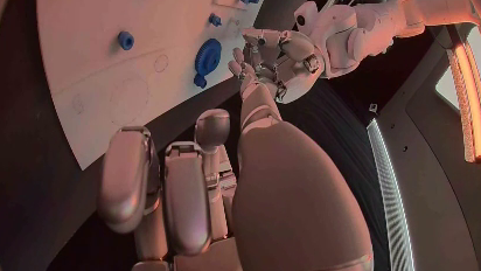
Input: I'd like the real length of the blue disc, please. Measure in centimetres.
Output: 7.6 centimetres
Input: What is the depth value of the blue disc, in centimetres?
Output: 25.8 centimetres
